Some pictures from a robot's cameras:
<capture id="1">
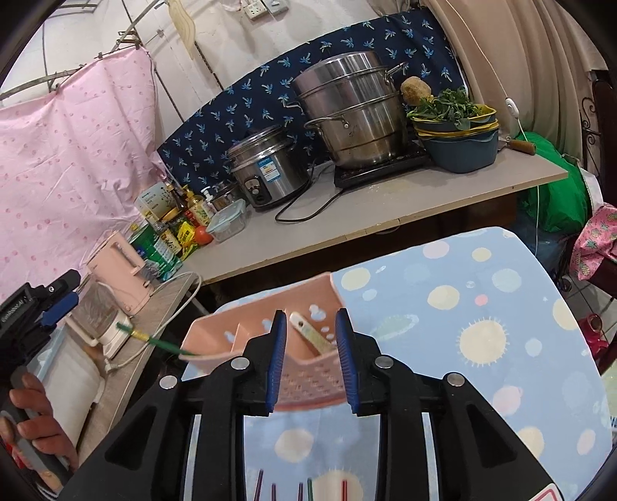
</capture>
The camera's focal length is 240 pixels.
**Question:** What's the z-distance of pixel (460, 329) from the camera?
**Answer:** I'd say 24.4 cm.

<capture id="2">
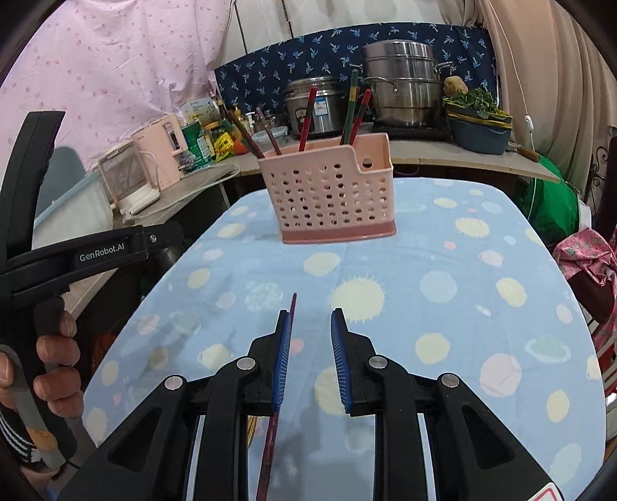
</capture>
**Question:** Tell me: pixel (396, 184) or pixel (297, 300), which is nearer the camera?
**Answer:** The nearer one is pixel (297, 300).

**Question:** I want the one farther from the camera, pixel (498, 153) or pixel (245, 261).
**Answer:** Pixel (498, 153) is the farther one.

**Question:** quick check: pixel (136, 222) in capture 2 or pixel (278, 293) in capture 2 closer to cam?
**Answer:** Pixel (278, 293) in capture 2 is closest.

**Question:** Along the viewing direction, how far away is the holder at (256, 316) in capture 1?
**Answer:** It's roughly 25.0 cm from the lens.

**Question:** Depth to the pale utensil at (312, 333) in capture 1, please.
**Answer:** Depth: 24.6 cm.

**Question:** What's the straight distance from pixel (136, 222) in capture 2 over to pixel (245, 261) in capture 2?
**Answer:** My estimate is 36.7 cm.

